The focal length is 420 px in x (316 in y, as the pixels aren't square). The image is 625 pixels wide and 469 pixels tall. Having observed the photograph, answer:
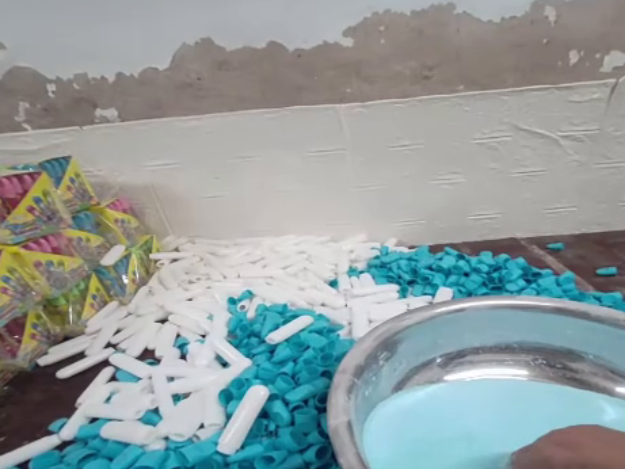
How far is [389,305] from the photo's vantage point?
657 mm

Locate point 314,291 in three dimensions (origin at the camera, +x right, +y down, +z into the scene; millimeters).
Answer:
(5, 134, 720)

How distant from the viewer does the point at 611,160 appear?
0.880 metres

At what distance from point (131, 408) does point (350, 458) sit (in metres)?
0.300

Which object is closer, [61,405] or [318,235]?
[61,405]

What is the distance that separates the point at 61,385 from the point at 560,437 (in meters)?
0.625

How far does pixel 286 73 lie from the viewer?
80.8 cm

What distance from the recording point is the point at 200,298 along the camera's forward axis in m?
0.737

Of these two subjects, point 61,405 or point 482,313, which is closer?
point 482,313

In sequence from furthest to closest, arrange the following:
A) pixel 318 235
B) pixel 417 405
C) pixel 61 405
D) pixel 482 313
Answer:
pixel 318 235 → pixel 61 405 → pixel 482 313 → pixel 417 405

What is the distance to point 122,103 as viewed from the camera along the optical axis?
839 mm

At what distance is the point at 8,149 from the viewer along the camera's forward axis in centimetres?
88.2

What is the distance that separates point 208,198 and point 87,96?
0.967ft

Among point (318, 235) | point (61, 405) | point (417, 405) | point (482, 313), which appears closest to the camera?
point (417, 405)

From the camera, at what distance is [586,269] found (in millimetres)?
766

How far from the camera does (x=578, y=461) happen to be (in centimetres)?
22.8

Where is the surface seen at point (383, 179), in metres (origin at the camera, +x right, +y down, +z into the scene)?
(0.147, -0.139, 0.905)

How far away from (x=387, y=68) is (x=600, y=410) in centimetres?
74.5

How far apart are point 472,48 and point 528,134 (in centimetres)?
22.4

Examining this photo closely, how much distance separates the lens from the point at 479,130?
2.785ft

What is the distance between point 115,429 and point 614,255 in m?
0.931

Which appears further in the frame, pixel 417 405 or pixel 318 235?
pixel 318 235

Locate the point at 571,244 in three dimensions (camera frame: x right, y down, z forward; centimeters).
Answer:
(56.1, 3.5, 90.5)
